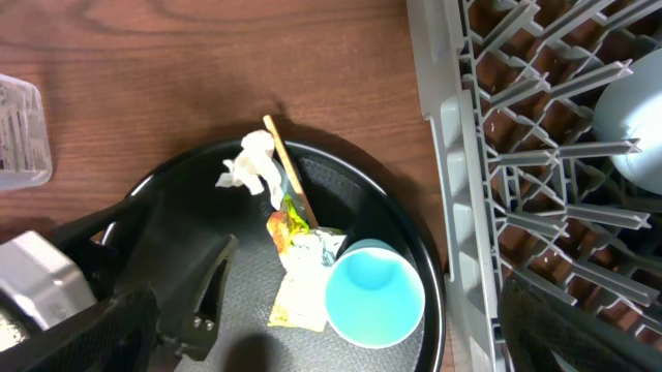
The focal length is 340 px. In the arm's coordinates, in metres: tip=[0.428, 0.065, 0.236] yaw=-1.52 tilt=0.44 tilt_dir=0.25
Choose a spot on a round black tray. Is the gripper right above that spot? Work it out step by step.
Round black tray: pixel (355, 207)
Spot straight below the gripper: (351, 220)
Error right in the picture ~ 0.004 m
Error up in the picture ~ 0.013 m
Picture right, in the arm's axes = (cos(yaw), sin(yaw)) = (cos(-1.52), sin(-1.52)) = (0.051, -0.999)
Picture up, in the arm's axes = (-sin(yaw), cos(yaw)) = (0.999, 0.051)
Move = error right * picture right + error up * picture up = 0.004 * (0.051, -0.999) + 0.013 * (0.999, 0.051) = (0.013, -0.003) m
New position = tip + move = (0.428, 0.065) + (0.013, -0.003) = (0.441, 0.062) m
Distance to move = sqrt(0.013**2 + (-0.003)**2) = 0.013 m
Lined up (within 0.02 m)? 0.013 < 0.02, so yes
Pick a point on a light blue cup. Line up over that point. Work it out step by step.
Light blue cup: pixel (375, 292)
Spot straight below the gripper: (351, 220)
Error right in the picture ~ 0.024 m
Error up in the picture ~ -0.067 m
Picture right, in the arm's axes = (cos(yaw), sin(yaw)) = (cos(-1.52), sin(-1.52)) = (0.051, -0.999)
Picture up, in the arm's axes = (-sin(yaw), cos(yaw)) = (0.999, 0.051)
Move = error right * picture right + error up * picture up = 0.024 * (0.051, -0.999) + (-0.067) * (0.999, 0.051) = (-0.066, -0.027) m
New position = tip + move = (0.428, 0.065) + (-0.066, -0.027) = (0.362, 0.038) m
Distance to move = sqrt((-0.066)**2 + (-0.027)**2) = 0.071 m
Lined up to begin with (within 0.02 m)? 0.071 >= 0.02, so no
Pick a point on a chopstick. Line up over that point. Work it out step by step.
Chopstick: pixel (267, 119)
Spot straight below the gripper: (351, 220)
Error right in the picture ~ -0.077 m
Error up in the picture ~ 0.095 m
Picture right, in the arm's axes = (cos(yaw), sin(yaw)) = (cos(-1.52), sin(-1.52)) = (0.051, -0.999)
Picture up, in the arm's axes = (-sin(yaw), cos(yaw)) = (0.999, 0.051)
Move = error right * picture right + error up * picture up = -0.077 * (0.051, -0.999) + 0.095 * (0.999, 0.051) = (0.091, 0.082) m
New position = tip + move = (0.428, 0.065) + (0.091, 0.082) = (0.519, 0.147) m
Distance to move = sqrt(0.091**2 + 0.082**2) = 0.122 m
Lined up to begin with (within 0.02 m)? 0.122 >= 0.02, so no
